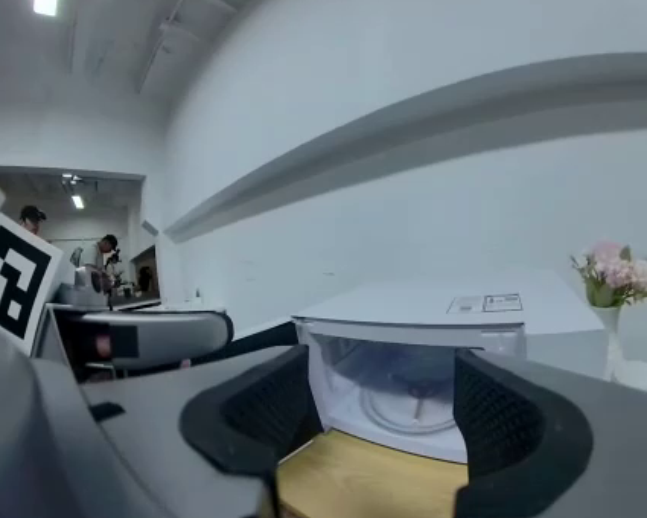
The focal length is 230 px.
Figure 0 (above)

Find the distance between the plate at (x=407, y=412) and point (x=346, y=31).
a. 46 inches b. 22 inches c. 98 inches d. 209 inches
a
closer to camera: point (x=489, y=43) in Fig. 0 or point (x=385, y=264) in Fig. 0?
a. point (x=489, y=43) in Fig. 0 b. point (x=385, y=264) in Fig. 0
a
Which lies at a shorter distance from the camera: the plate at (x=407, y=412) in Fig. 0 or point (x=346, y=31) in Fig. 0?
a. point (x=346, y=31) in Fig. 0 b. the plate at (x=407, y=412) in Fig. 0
b
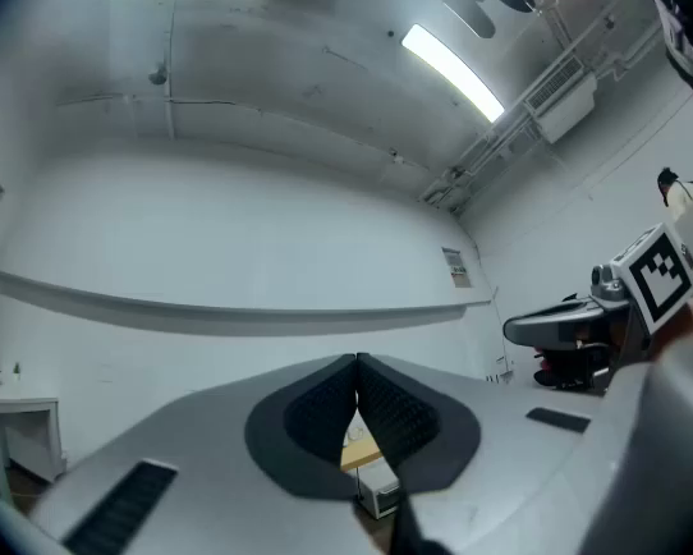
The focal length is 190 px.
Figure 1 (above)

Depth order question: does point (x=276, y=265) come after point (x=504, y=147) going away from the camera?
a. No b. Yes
a
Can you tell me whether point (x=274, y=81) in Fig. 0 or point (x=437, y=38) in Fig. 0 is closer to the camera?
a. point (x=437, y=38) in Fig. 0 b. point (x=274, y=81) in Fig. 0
a
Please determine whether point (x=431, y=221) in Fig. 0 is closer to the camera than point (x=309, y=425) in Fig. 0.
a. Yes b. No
b
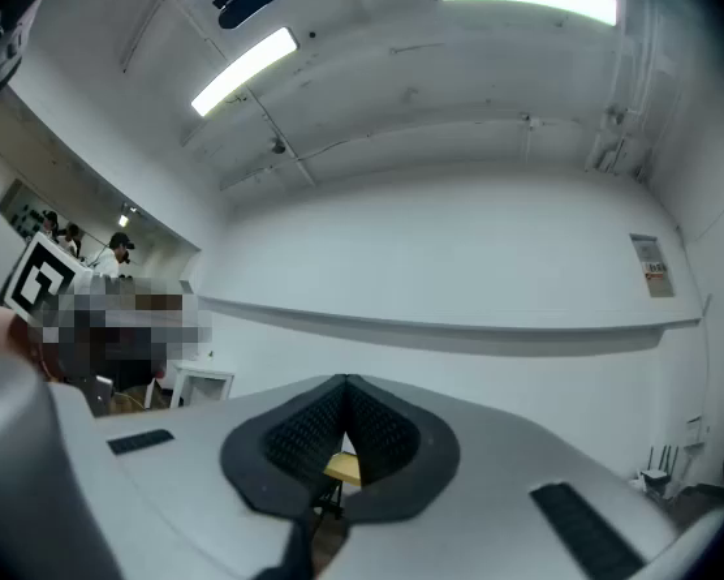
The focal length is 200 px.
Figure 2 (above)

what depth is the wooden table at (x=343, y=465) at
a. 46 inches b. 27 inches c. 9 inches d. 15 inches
b
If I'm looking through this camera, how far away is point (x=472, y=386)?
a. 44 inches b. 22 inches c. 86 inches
a
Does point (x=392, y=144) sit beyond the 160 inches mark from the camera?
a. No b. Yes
a
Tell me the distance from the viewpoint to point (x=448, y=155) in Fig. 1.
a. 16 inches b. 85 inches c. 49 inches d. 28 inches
b
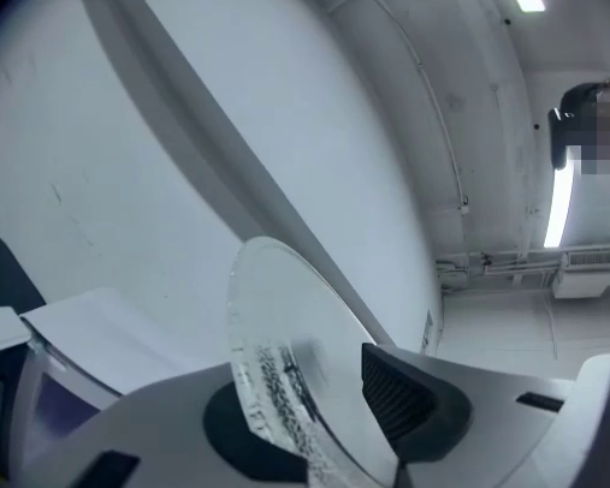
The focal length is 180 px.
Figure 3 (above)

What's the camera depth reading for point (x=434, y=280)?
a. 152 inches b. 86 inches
b
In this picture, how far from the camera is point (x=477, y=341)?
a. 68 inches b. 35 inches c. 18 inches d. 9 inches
a
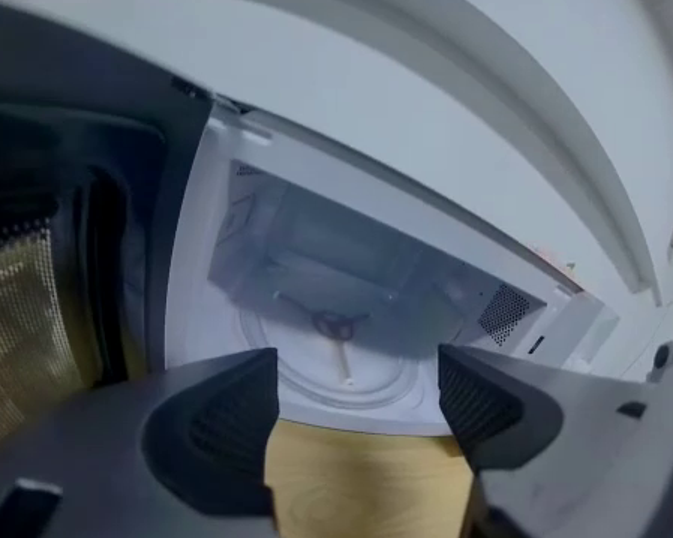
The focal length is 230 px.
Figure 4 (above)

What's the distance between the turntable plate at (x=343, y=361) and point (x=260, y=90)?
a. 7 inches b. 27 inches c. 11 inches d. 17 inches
c
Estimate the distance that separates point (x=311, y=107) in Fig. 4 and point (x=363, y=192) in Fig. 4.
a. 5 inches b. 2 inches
b
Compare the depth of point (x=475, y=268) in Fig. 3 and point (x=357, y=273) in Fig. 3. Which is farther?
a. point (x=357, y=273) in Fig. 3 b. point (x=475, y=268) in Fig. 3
b
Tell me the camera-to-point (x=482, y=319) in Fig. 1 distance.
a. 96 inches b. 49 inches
a
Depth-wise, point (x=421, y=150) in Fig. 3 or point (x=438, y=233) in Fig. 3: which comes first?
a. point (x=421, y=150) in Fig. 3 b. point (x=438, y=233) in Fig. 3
a
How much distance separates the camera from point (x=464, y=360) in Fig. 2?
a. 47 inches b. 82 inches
a
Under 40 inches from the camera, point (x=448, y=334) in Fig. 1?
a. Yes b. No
b
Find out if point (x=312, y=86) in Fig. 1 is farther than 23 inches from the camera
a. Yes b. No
a
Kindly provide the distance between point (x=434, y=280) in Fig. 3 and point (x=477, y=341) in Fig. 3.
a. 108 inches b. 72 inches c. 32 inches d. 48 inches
d
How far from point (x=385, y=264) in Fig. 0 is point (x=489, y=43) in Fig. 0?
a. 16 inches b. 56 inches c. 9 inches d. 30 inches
d
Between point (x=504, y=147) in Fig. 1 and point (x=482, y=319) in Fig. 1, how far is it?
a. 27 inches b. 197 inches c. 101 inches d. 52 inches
c
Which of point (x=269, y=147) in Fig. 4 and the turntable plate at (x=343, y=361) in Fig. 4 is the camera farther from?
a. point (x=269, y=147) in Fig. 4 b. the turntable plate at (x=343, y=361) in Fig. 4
b
